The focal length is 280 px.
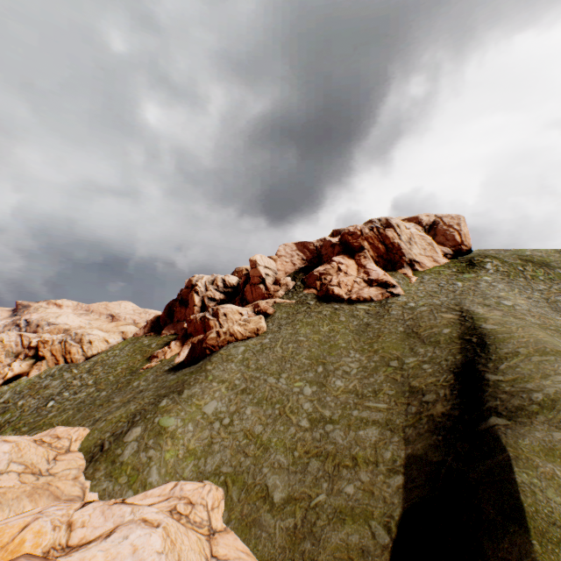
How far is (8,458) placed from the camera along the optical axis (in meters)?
18.8

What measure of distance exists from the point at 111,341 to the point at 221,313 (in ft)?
95.8

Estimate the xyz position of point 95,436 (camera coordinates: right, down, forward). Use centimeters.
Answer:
(-1647, 1382, 2492)

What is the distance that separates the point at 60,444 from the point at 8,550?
15128 millimetres

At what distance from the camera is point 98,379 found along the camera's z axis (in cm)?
4309

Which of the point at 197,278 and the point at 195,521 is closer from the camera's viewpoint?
the point at 195,521

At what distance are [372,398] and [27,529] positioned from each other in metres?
21.3

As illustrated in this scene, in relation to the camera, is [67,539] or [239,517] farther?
[239,517]

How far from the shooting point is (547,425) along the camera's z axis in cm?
1283

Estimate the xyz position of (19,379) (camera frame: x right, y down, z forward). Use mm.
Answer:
(-44741, 17069, 48125)

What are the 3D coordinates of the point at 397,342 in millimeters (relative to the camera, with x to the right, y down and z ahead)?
(12522, 6613, 30016)

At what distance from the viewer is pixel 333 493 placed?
1612 cm

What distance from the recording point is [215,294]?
58094 mm

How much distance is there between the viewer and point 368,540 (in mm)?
13148

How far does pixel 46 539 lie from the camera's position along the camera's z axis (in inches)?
454

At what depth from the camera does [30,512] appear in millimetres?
13164

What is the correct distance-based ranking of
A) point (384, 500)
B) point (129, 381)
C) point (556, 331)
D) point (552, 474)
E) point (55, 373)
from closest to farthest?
point (552, 474) < point (384, 500) < point (556, 331) < point (129, 381) < point (55, 373)

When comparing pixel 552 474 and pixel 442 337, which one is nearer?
pixel 552 474

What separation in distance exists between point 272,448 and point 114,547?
11.1 metres

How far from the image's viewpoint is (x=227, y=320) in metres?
44.9

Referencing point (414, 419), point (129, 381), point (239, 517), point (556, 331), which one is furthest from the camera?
point (129, 381)

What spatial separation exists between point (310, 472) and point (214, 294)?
144 feet

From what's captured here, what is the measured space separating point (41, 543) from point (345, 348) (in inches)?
1036
